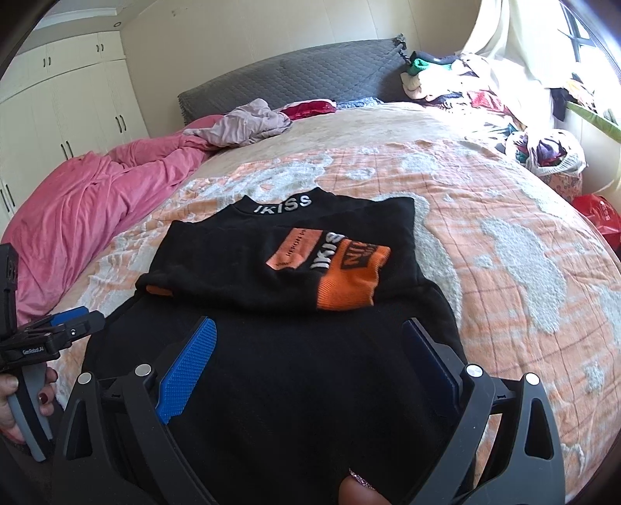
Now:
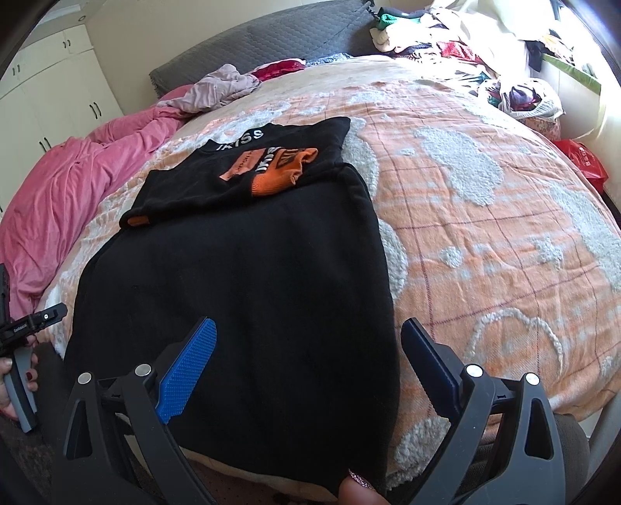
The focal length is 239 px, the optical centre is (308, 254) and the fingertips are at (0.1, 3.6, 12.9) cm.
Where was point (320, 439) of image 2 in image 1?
out of view
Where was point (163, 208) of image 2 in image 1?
[194, 292]
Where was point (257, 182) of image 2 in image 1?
[323, 292]
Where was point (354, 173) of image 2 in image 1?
[443, 302]
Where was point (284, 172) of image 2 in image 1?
[357, 283]
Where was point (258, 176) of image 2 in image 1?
[323, 280]
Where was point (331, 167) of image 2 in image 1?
[414, 284]
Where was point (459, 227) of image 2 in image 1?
[533, 367]
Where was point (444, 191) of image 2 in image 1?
[523, 321]
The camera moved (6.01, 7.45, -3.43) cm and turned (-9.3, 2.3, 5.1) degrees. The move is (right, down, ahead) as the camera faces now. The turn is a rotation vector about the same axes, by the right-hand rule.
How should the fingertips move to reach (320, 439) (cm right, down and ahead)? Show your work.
Match in image 1: out of view, so can't triangulate
Estimated depth ≈ 9.7 cm
Right of the camera ≈ 0.6 cm
Down from the camera ≈ 9.7 cm
Offset = (right, down, depth) - fingertips = (0.6, 9.7, 9.7) - (0.1, 3.6, 12.9) = (0.5, 6.1, -3.2) cm
Would the fingertips close on that exact spot? no
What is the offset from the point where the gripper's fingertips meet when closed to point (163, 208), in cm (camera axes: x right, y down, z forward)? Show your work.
Match in image 1: (194, 292)
Lens distortion: too large to triangulate
Estimated depth ≈ 26.6 cm
Right of the camera ≈ -18.9 cm
Down from the camera ≈ -6.1 cm
Offset = (right, down, depth) - fingertips = (-18.9, -6.1, 26.6) - (0.1, 3.6, 12.9) = (-19.0, -9.7, 13.7) cm
Would the fingertips close on that exact spot? no
